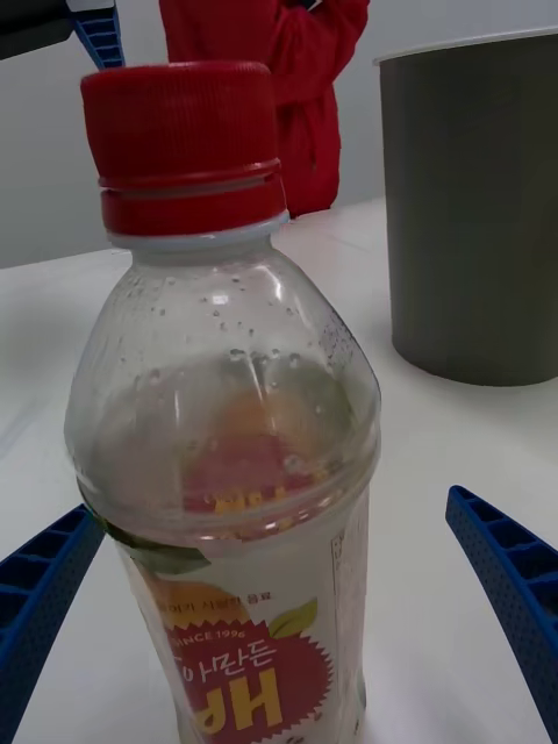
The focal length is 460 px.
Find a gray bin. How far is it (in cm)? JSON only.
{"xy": [471, 161], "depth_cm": 27.7}
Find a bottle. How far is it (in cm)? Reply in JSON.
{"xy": [226, 541], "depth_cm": 7.7}
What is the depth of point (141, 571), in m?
0.09
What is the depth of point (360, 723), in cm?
16.2
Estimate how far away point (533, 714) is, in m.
0.17
